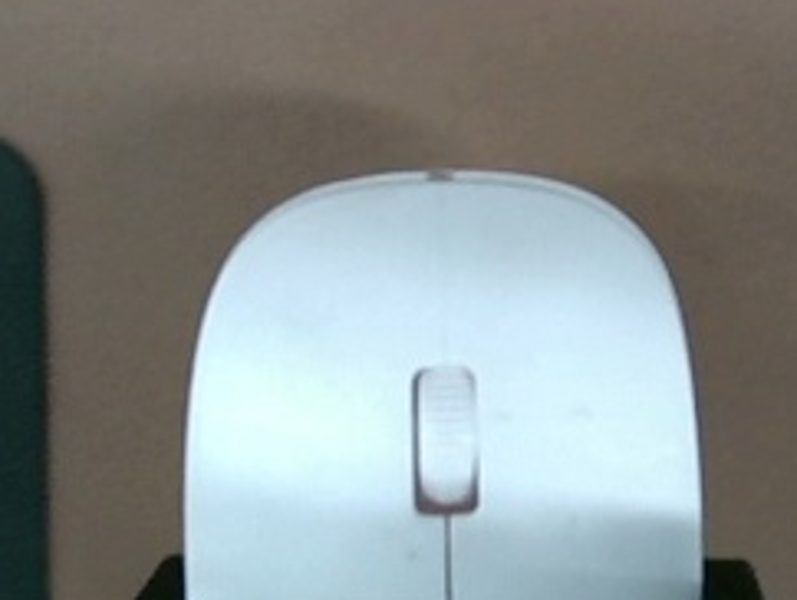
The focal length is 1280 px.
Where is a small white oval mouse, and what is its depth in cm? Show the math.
Position in the image: (446, 430)
Opposite edges: (189, 565), (699, 565)
Size in the image = 699 − 189 = 510 px
Actual size ≈ 5.5 cm
Distance = focal length × actual size ÷ size in the image = 1280 × 5.5 ÷ 510 = 13.8 cm
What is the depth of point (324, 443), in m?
0.135
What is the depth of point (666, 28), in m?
0.193
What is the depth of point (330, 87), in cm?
19.5
